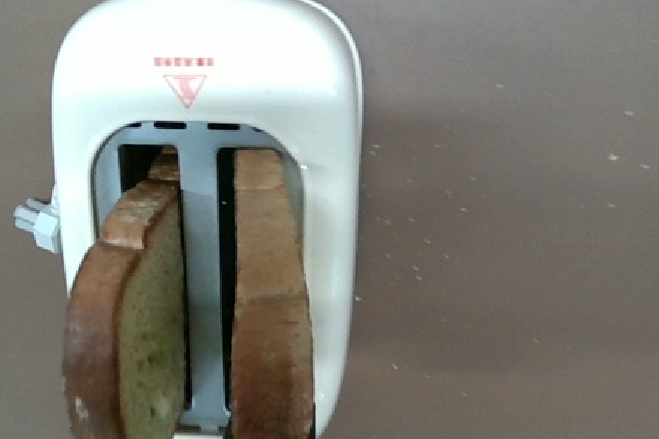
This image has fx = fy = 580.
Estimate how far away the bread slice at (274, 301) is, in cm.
12.9
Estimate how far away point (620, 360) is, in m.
0.43
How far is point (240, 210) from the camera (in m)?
0.18
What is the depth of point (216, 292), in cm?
25.8
